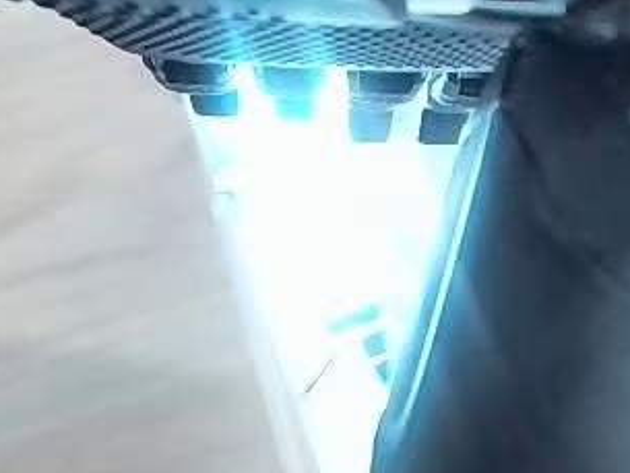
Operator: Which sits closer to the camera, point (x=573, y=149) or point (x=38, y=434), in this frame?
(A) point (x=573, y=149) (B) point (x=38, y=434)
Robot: A
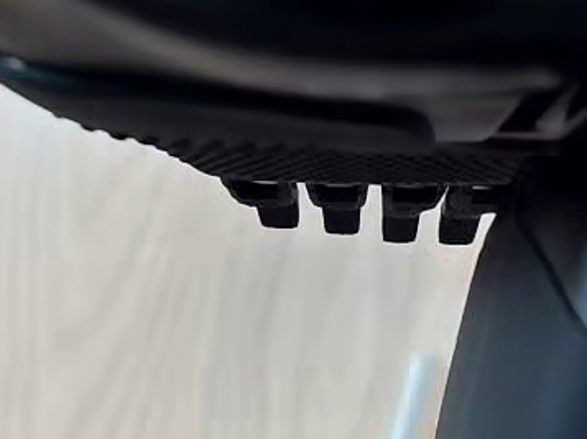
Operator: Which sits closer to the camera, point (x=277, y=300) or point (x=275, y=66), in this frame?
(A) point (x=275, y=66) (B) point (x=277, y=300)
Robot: A
